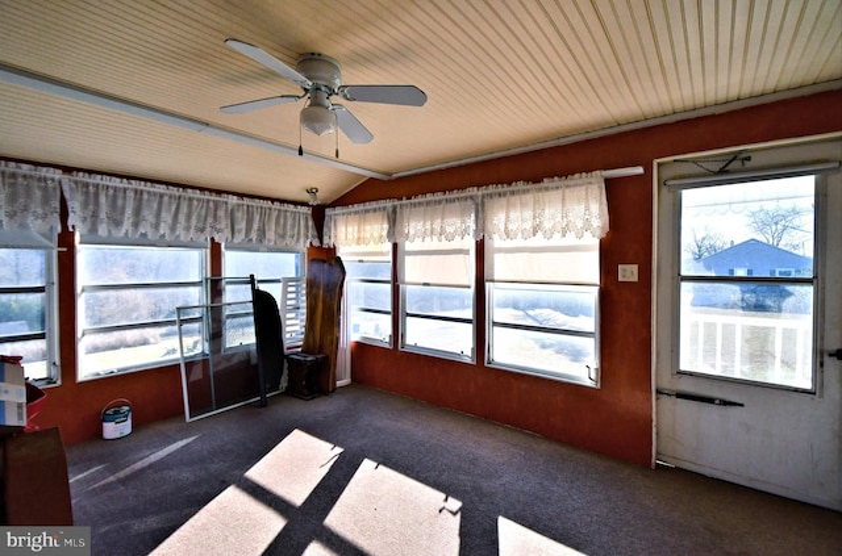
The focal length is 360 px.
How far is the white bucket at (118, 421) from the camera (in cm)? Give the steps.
Edges: (116, 399), (116, 439)
Actual span ≈ 35.3 cm
Span in the image = 439 − 399 = 40 px
Depth = focal length × actual span / span in the image = 360 × 35.3 / 40 = 317.7 cm
